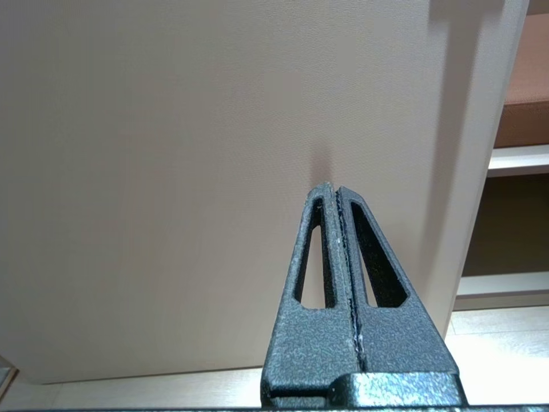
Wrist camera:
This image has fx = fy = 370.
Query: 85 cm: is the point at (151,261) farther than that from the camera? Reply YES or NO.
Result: NO
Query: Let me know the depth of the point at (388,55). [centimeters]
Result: 40.5 cm or so.
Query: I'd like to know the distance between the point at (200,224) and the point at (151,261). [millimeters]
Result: Roughly 126 mm.
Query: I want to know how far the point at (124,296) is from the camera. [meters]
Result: Its depth is about 0.690 m.
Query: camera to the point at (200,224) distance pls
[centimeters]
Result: Close to 57.2 cm.
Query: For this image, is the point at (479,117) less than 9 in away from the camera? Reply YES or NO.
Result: NO
